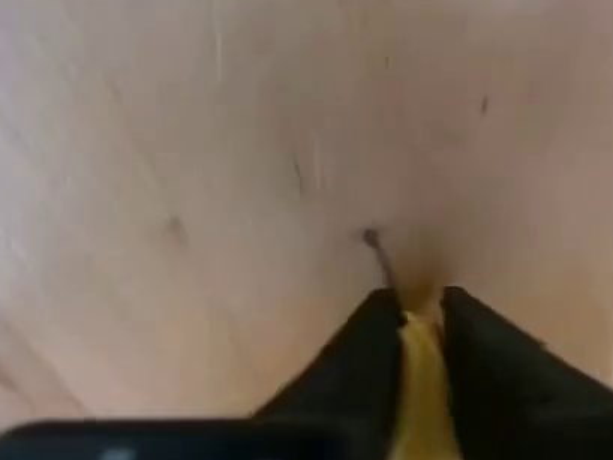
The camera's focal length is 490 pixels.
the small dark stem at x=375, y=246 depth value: 99 mm.
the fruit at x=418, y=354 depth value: 95 mm.
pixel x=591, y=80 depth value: 78 mm.
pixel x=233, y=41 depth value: 76 mm.
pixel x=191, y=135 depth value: 86 mm.
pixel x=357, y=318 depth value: 88 mm.
